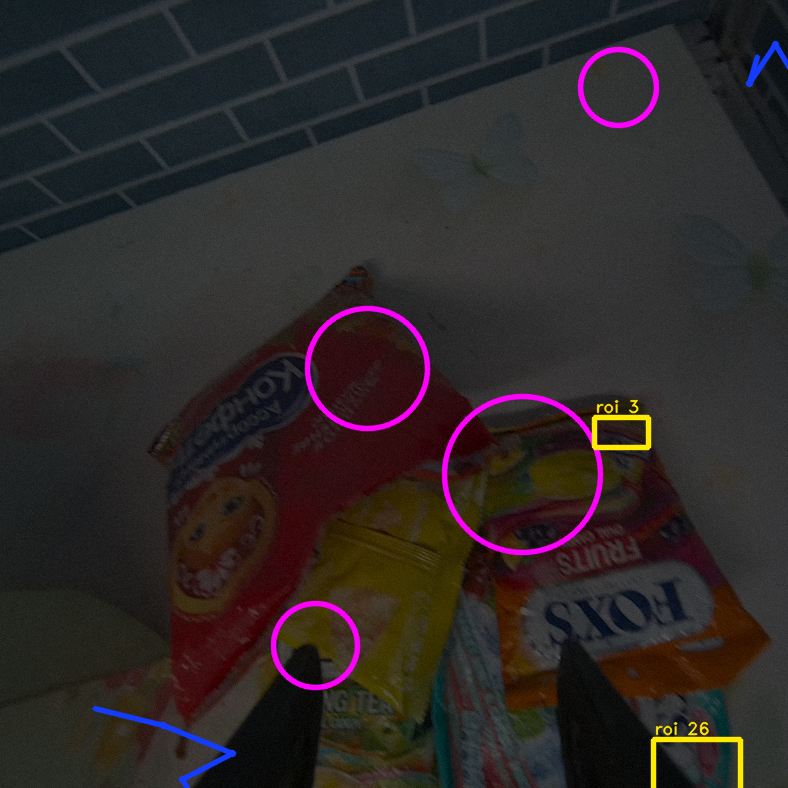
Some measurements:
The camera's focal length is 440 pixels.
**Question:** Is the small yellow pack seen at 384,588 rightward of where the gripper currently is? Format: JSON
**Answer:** {"answer": false}

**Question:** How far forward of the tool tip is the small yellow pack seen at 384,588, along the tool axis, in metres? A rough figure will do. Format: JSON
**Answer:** {"answer_m": 0.13}

